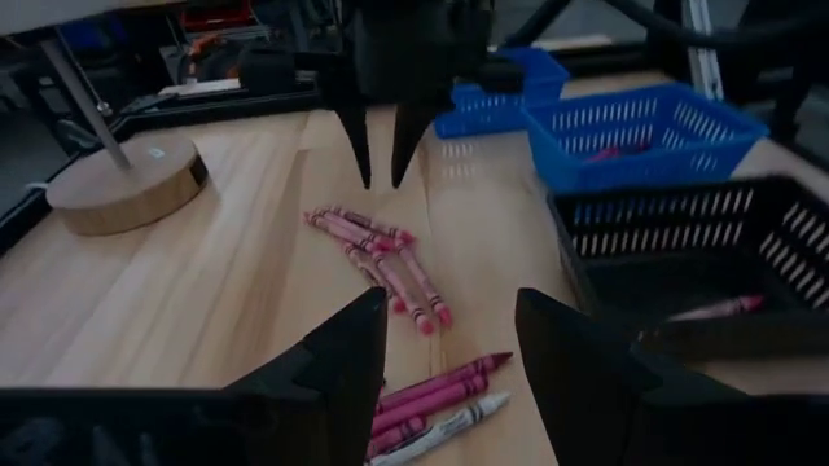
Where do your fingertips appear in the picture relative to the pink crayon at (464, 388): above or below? above
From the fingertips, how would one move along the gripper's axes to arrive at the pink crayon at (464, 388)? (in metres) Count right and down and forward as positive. (0.015, 0.098, 0.087)
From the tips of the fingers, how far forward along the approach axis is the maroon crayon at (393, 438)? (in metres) 0.064
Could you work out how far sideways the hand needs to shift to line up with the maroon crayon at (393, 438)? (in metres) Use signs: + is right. -0.022
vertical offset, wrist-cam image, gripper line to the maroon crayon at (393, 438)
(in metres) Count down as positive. 0.110
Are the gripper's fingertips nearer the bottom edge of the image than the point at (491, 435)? no
